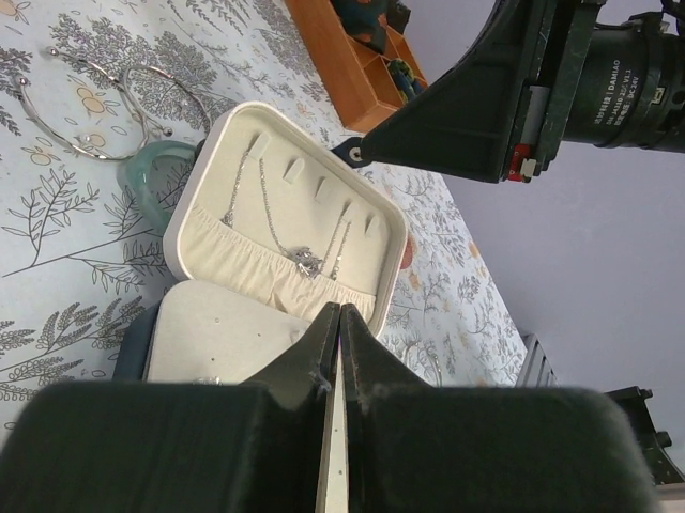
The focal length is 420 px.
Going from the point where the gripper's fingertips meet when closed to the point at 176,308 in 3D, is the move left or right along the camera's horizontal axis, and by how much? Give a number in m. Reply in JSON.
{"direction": "left", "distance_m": 0.070}

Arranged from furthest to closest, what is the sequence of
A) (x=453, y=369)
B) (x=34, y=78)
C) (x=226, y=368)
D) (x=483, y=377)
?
(x=483, y=377)
(x=453, y=369)
(x=34, y=78)
(x=226, y=368)

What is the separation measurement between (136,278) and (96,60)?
140mm

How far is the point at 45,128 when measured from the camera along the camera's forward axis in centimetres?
20.5

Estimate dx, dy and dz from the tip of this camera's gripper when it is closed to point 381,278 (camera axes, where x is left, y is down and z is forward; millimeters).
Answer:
(-31, -6, 168)

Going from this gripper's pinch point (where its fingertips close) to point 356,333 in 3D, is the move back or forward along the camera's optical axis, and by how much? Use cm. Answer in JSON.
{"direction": "back", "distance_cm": 3.7}

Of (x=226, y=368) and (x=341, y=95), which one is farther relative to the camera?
(x=341, y=95)

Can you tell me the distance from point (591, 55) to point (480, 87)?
0.168 feet

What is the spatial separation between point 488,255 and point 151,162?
2.117 ft

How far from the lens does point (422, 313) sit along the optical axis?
17.38 inches

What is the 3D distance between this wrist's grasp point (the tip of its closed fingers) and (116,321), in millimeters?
115

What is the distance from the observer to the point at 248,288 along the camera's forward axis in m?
0.238

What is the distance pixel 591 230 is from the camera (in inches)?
26.37

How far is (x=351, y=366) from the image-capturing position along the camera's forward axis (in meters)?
0.090

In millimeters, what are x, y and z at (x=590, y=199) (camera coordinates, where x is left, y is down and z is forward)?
(-393, -101, 662)

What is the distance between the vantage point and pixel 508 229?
73.2cm

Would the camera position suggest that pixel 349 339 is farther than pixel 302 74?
No

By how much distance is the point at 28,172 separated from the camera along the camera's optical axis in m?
0.191

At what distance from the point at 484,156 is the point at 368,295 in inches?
5.14

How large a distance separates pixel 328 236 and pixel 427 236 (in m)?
0.274

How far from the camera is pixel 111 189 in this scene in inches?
8.69

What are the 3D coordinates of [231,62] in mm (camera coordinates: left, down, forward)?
(97, -171, 353)

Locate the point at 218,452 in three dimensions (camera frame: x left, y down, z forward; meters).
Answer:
(0.010, 0.015, 0.031)

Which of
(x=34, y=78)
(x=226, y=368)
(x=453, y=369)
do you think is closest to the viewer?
(x=226, y=368)

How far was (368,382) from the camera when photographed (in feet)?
0.266

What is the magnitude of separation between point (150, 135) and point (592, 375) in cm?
76.8

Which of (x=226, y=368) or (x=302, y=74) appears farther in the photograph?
(x=302, y=74)
